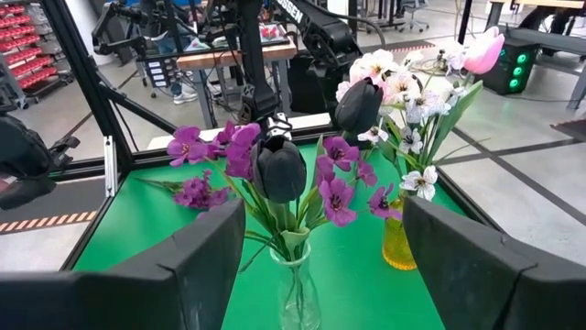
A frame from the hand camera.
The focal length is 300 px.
Question: In which direction, right or left, would the yellow vase travel across the frame if it were taken away from the middle?
Answer: right

Question: In the camera image, which side of the yellow vase, left or right, is the one nearer the gripper?
Answer: left

